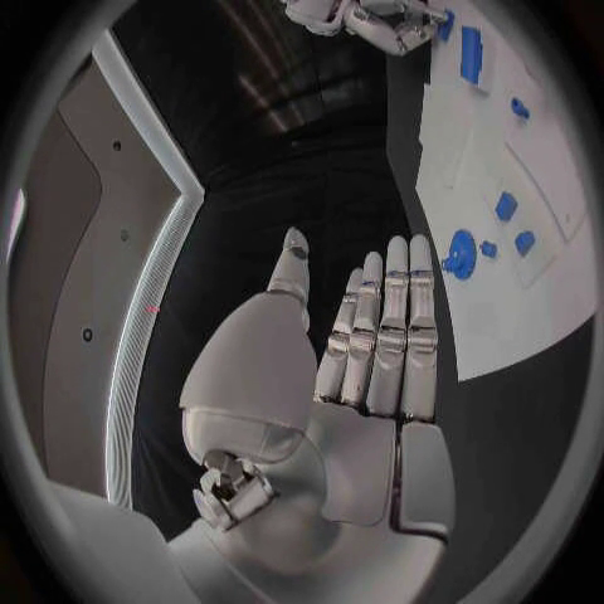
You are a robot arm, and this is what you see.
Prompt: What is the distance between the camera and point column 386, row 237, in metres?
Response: 0.753 m

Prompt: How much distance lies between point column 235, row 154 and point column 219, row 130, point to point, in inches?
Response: 9.6 in

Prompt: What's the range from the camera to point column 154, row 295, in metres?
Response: 1.203 m

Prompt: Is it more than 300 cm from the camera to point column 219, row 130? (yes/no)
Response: no

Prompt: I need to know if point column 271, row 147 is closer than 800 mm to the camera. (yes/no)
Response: no

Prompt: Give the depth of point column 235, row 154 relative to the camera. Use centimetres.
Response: 131.4 cm

